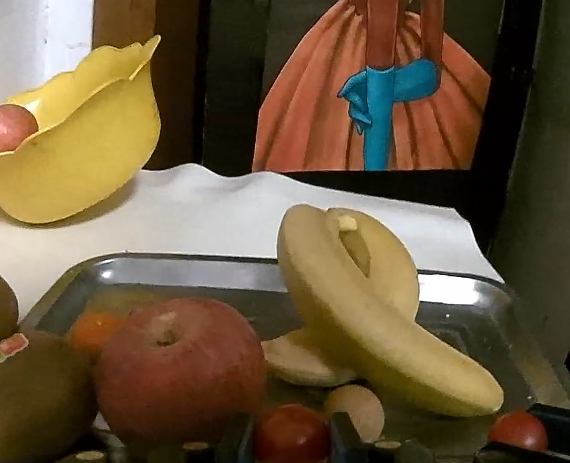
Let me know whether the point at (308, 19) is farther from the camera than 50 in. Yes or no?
no
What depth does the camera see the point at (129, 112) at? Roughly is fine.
14 in from the camera.
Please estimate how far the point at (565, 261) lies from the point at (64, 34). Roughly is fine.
Somewhere around 49 in.
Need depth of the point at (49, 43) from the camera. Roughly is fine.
Depth: 20 in.
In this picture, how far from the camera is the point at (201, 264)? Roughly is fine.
Around 12 in.
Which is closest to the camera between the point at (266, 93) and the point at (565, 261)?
I'd say the point at (266, 93).
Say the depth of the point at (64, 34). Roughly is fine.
It's 20 in away.
